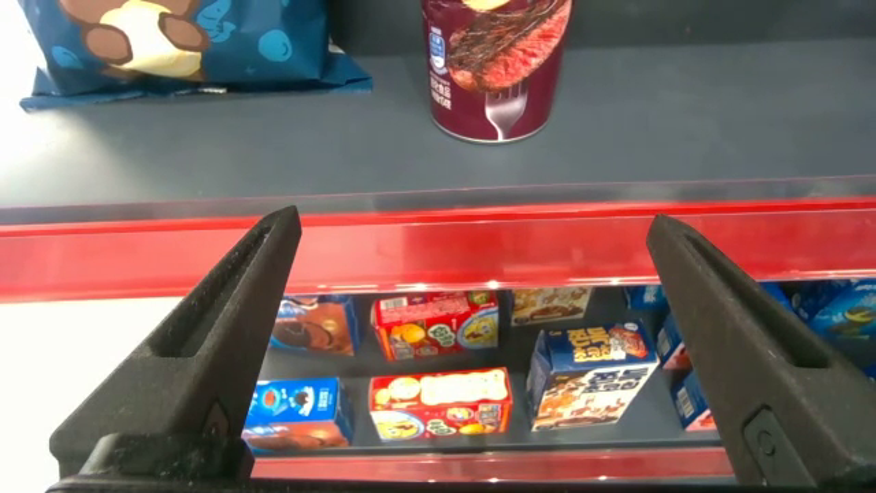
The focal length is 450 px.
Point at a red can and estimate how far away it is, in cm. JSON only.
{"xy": [494, 39], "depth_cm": 18.5}
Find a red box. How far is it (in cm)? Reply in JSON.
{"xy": [455, 403], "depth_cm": 45.0}
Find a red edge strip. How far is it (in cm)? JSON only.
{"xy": [557, 244], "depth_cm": 20.6}
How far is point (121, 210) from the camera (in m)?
0.20
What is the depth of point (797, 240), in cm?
20.3
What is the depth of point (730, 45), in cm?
28.1
